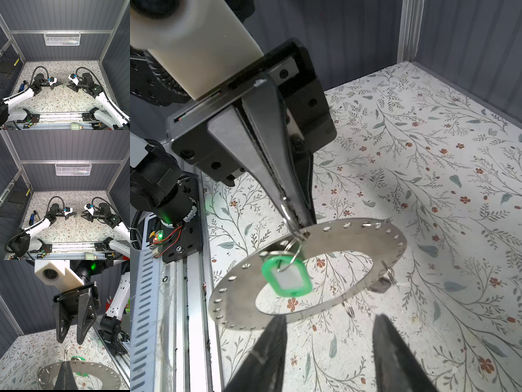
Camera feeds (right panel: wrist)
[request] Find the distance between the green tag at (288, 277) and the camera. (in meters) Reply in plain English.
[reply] From the lens, the green tag at (288, 277) is about 0.118 m away.
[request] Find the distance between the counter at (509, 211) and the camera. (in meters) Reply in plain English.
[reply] From the lens, the counter at (509, 211) is about 0.398 m away.
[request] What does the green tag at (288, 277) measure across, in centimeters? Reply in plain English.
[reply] The real width of the green tag at (288, 277) is roughly 2.0 cm.
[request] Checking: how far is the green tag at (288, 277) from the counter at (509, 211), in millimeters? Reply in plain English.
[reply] The direct distance between the green tag at (288, 277) and the counter at (509, 211) works out to 438 mm.
